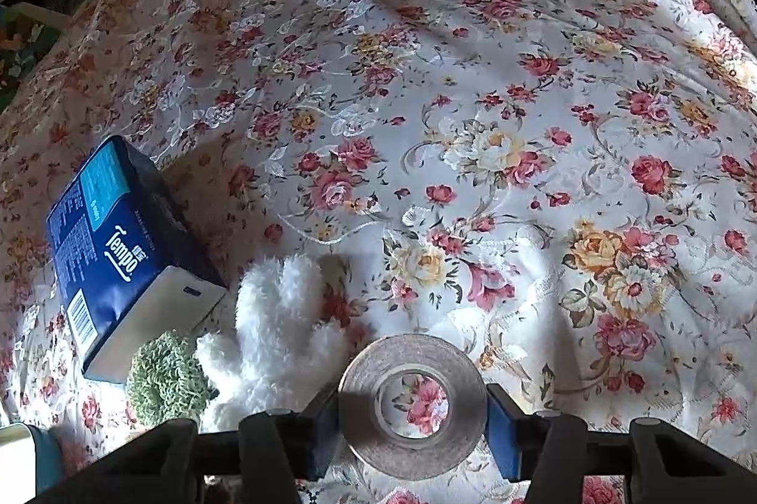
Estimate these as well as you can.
[request] If the blue tissue box near (130, 267) were knocked straight sideways toward the closer of the photo's left and right edges, which edge would it head for, left or right?
[reply] Left.
[request] To start with the leftmost of the two items in the image, which should the arm pick up, the tape roll or the white plush toy?
[reply] The white plush toy.
[request] To slide the tape roll horizontally in the image until it touches the white plush toy, which way does the tape roll move, right or left?
[reply] Left.
[request] Suppose the image is mirrored top-to-bottom; is the white plush toy then positioned lower in it than the tape roll?
[reply] Yes.
